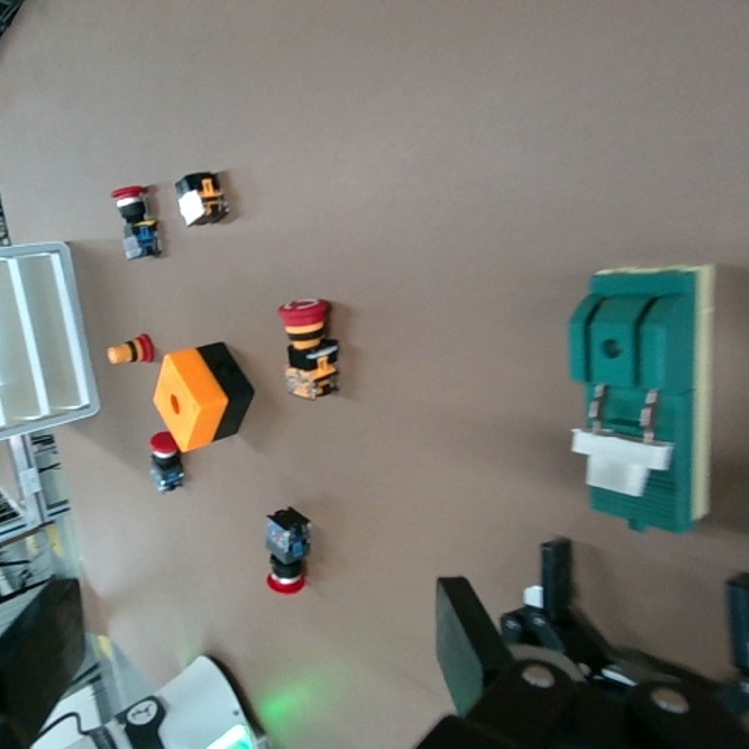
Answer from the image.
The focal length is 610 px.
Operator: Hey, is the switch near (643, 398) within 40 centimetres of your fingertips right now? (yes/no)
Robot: Yes.
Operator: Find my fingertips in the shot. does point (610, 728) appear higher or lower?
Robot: Lower.
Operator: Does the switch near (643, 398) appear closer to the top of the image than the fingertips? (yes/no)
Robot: Yes.
